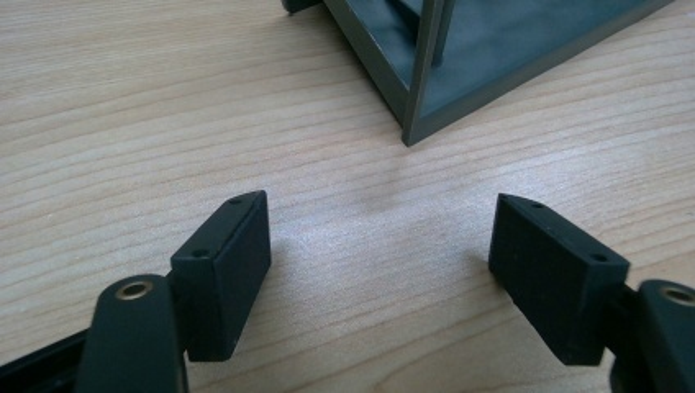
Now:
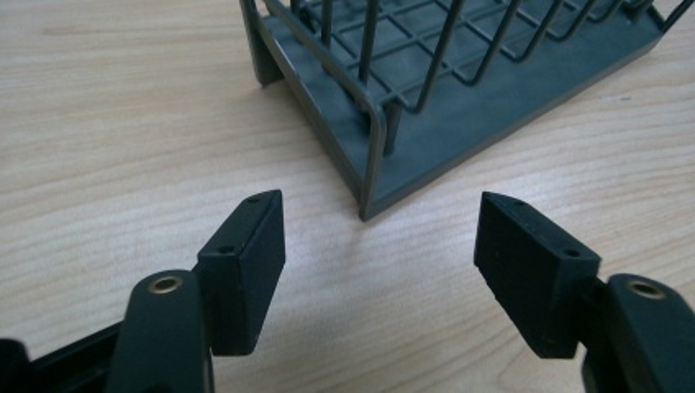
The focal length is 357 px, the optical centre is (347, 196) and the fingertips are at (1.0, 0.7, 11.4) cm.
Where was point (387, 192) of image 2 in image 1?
[436, 108]
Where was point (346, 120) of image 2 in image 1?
[389, 27]
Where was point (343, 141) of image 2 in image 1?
[385, 49]
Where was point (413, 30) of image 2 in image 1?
out of view
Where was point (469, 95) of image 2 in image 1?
[529, 2]
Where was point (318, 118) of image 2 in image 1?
[354, 27]
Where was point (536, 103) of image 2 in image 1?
[611, 13]
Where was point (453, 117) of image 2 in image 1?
[510, 26]
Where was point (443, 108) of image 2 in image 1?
[498, 16]
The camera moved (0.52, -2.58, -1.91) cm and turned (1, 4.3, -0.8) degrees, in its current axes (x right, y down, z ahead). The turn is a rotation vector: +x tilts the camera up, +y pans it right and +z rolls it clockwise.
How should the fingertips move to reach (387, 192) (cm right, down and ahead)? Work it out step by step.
In image 1: (436, 108)
Lens distortion: small
Corrected for the turn = (436, 108) rotated by (-1, -4.3, 0.8) degrees = (409, 117)
Disparity in y = 117 − 192 = -75 px
Pixels from centre = 117 − 196 = -79 px
Depth = (focal length × move down − pixels from centre × move ahead) / disparity = (357 × (-2.58) − (-79) × (-1.91)) / (-75) = (-921.06 − 150.89) / (-75) = -1071.95 / (-75) = 14.3 cm
Right of the camera = (x − centre x) × depth / focal length = (387 − 347) × 14.3 / 357 = 1.6 cm
Down from the camera = (y − centre y) × depth / focal length = (192 − 196) × 14.3 / 357 = -0.2 cm
Offset = (right, down, depth) − fingertips = (1.6, -0.2, 14.3) − (1.0, 0.7, 11.4) = (0.6, -0.9, 2.9) cm
Between the fingers? no
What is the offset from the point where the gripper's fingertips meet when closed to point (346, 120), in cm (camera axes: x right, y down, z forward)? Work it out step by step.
In image 1: (389, 27)
Lens distortion: small
Corrected for the turn = (389, 27) rotated by (-1, -4.3, 0.8) degrees = (364, 36)
Disparity in y = 36 − 120 = -84 px
Pixels from centre = 36 − 196 = -160 px
Depth = (focal length × move down − pixels from centre × move ahead) / disparity = (357 × (-2.58) − (-160) × (-1.91)) / (-84) = (-921.06 − 305.6) / (-84) = -1226.66 / (-84) = 14.6 cm
Right of the camera = (x − centre x) × depth / focal length = (346 − 347) × 14.6 / 357 = 0.0 cm
Down from the camera = (y − centre y) × depth / focal length = (120 − 196) × 14.6 / 357 = -3.1 cm
Offset = (right, down, depth) − fingertips = (0.0, -3.1, 14.6) − (1.0, 0.7, 11.4) = (-1.0, -3.8, 3.2) cm
Between the fingers? no
